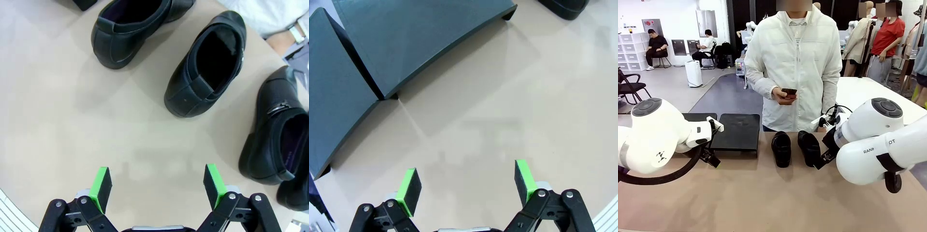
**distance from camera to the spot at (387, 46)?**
0.199 m.

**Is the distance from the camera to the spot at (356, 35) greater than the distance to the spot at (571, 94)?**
Nope.

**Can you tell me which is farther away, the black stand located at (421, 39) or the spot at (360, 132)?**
The spot at (360, 132).

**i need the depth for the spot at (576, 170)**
0.218 m.

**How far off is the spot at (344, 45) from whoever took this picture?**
0.201 m.

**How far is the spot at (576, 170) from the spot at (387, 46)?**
0.318 m.

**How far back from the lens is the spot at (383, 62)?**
0.201 m.

